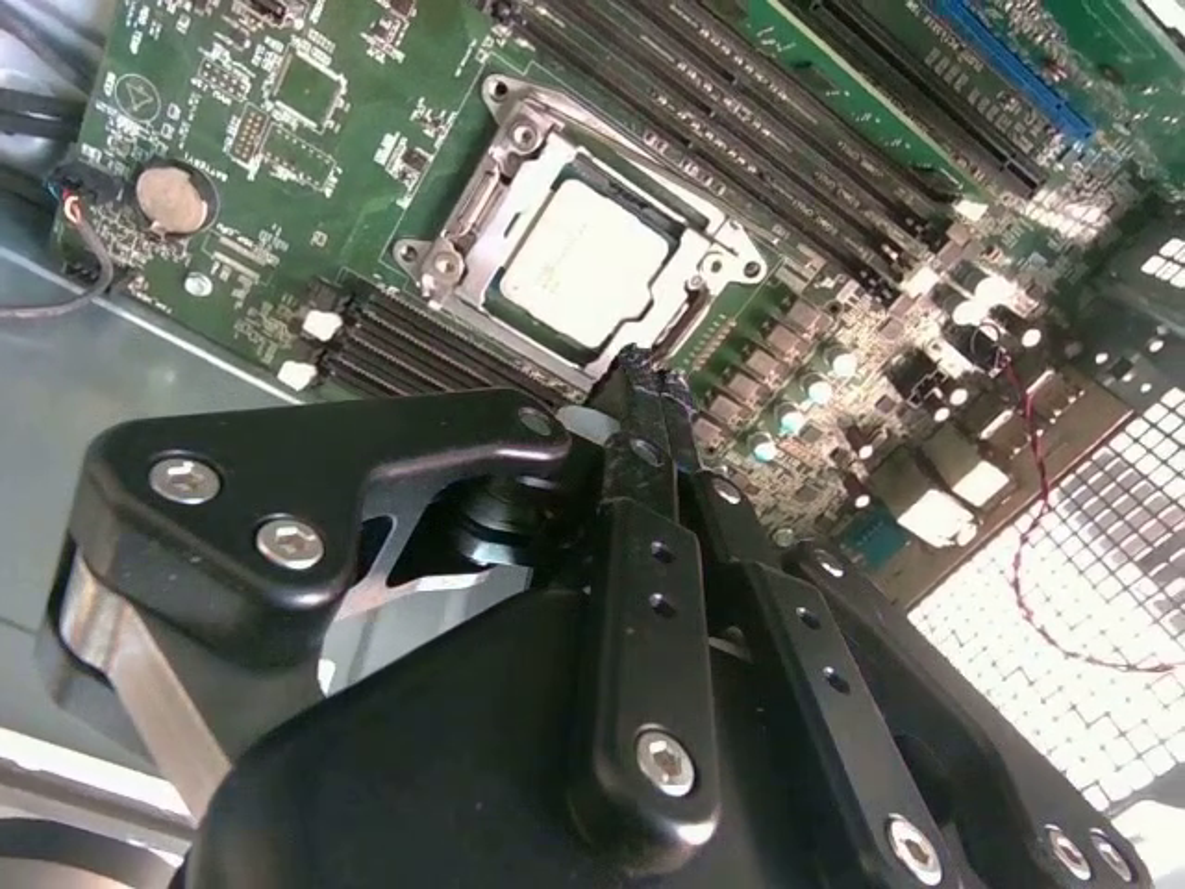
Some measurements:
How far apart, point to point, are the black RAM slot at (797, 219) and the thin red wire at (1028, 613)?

It comes to 141 millimeters.

